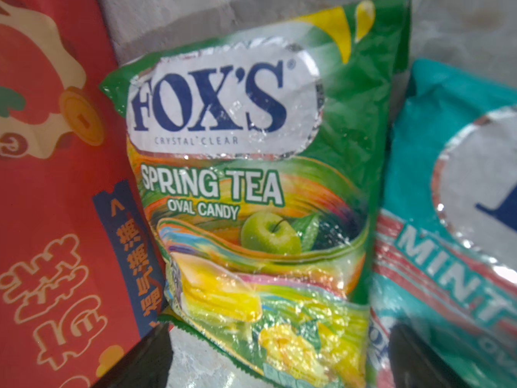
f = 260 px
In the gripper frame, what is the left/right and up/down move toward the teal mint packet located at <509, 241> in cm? Right: 5 cm / up: 5 cm.
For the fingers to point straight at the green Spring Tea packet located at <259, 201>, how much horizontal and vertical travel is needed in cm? Left: 1 cm / up: 4 cm.
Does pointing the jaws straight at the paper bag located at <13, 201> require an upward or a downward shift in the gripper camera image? Up.
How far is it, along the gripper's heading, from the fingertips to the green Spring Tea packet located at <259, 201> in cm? 2 cm.
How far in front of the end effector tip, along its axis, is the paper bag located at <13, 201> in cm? 2 cm.
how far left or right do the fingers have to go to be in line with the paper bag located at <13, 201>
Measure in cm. Left: 10 cm.
